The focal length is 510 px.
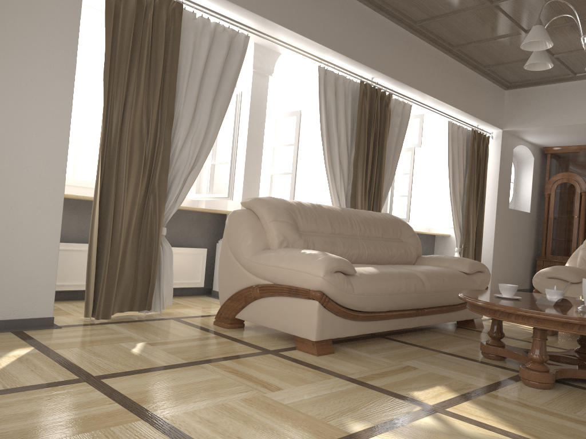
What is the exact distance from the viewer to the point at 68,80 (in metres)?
2.93

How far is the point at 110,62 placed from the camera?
3253 millimetres

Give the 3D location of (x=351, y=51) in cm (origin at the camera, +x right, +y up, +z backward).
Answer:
(54, 155, -469)

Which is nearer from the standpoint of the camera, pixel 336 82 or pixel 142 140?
pixel 142 140

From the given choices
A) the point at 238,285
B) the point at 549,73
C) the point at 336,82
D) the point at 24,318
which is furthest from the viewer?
the point at 549,73

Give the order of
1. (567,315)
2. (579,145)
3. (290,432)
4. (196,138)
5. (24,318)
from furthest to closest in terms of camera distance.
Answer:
(579,145), (196,138), (24,318), (567,315), (290,432)

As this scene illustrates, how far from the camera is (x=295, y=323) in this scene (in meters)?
2.88

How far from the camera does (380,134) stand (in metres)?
5.26

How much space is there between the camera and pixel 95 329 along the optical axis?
2.97 meters

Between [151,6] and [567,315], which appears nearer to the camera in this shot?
[567,315]

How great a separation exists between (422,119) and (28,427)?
554cm

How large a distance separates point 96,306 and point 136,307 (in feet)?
1.12

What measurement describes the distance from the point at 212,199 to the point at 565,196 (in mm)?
5887

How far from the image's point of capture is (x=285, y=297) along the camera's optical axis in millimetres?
2963

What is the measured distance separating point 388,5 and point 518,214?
4.16 m

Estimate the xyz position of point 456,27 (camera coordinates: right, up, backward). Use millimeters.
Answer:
(1689, 1983, -5227)

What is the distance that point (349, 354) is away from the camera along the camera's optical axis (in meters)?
2.89

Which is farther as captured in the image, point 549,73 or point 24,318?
point 549,73

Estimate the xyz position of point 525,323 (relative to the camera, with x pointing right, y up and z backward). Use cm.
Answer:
(114, -51, -248)

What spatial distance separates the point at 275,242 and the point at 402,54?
2995 mm

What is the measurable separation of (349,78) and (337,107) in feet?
1.87

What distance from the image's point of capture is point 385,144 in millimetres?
5267

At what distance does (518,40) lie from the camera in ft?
17.8
